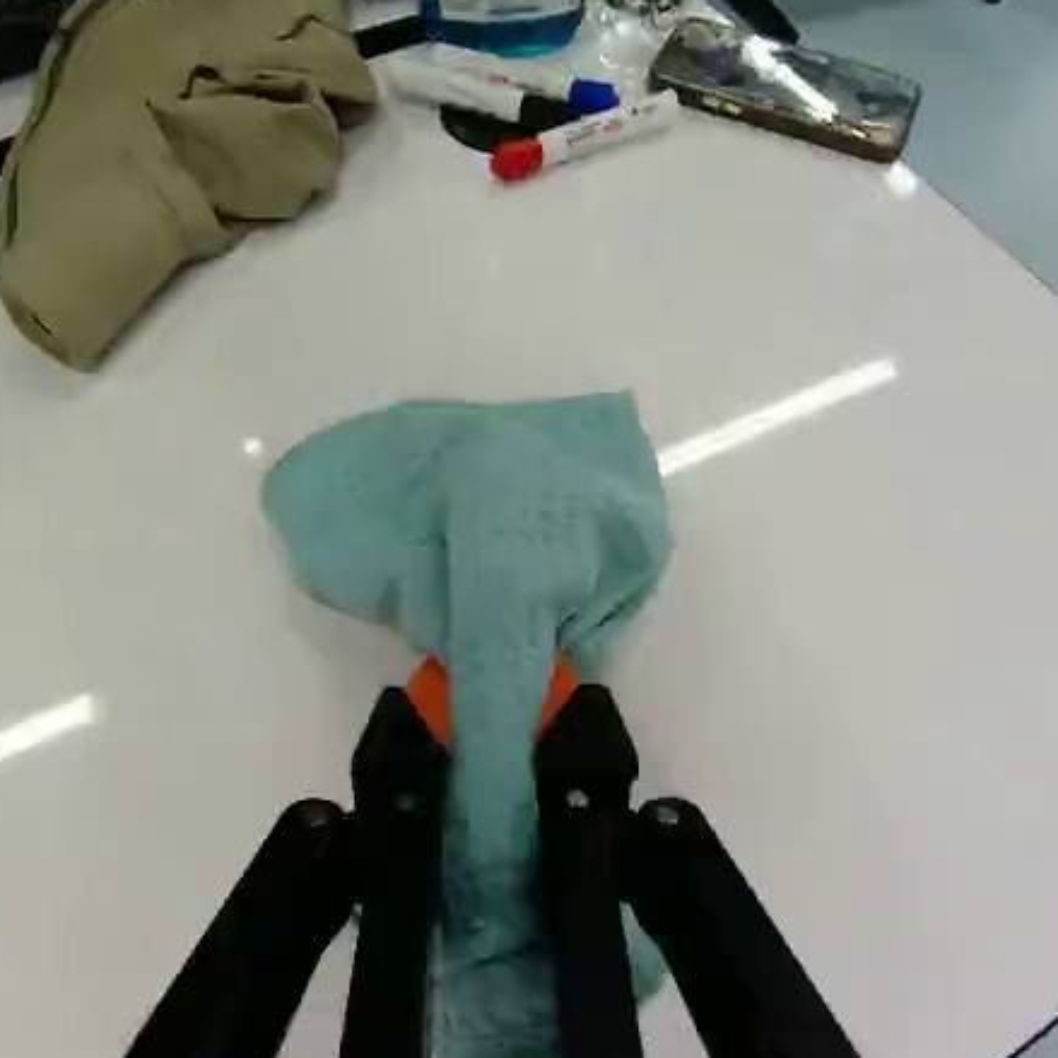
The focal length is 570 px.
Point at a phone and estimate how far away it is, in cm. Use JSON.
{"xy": [791, 92], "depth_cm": 34.9}
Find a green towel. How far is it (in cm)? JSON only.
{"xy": [502, 538], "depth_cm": 14.2}
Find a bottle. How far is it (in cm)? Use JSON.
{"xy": [507, 3], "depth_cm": 35.0}
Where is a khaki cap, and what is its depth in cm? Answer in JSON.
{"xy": [186, 131], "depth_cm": 29.3}
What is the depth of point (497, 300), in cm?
30.1
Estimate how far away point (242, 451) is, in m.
0.267
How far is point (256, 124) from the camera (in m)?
0.290
